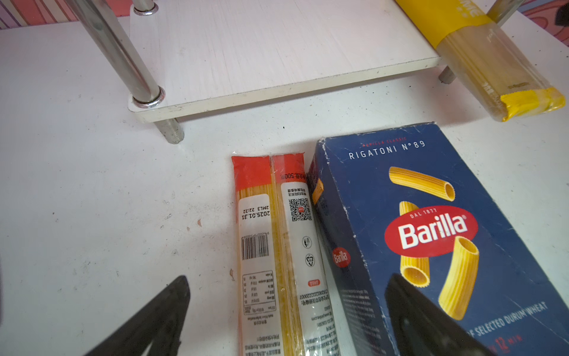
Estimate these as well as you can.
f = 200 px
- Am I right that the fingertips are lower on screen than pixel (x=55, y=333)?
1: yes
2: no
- 2
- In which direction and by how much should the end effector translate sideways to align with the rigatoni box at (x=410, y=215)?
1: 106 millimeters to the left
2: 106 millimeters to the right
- 2
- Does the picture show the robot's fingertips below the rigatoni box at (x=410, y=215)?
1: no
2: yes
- 2
